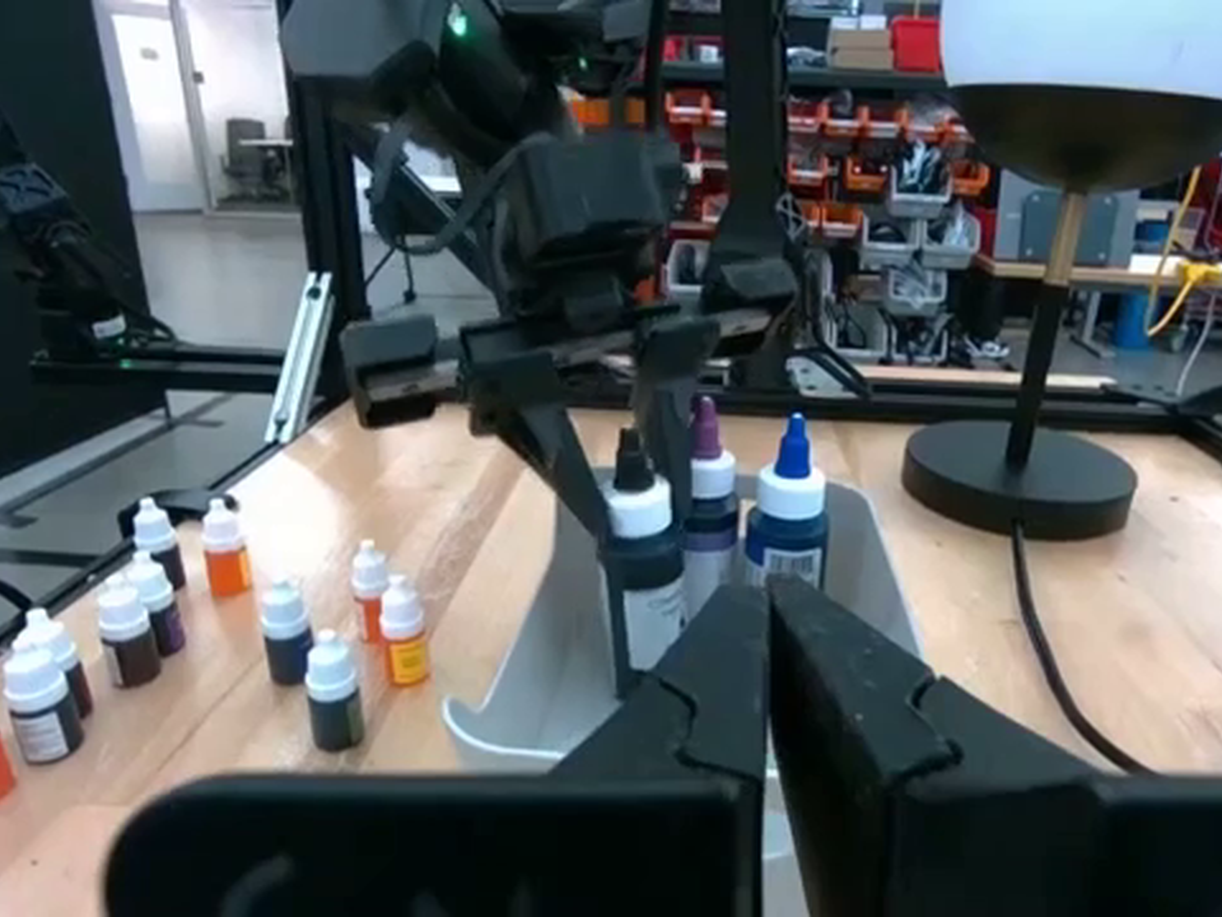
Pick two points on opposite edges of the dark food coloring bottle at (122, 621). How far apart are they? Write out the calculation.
Real size ~ 4.8 cm
Edge pixels: (110, 575), (140, 683)
Size in the image = sqrt((140 - 110)**2 + (683 - 575)**2) = 112 px
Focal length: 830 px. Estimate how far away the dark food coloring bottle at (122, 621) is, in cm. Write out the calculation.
Distance = focal length * real size / size in the image = 830 * 4.8 / 112 = 35.6 cm
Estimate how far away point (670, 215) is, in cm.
29.5
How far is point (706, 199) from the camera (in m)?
2.21
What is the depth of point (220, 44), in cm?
422.9
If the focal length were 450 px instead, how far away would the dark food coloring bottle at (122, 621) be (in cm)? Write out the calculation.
Distance = focal length * real size / size in the image = 450 * 4.8 / 112 = 19.3 cm
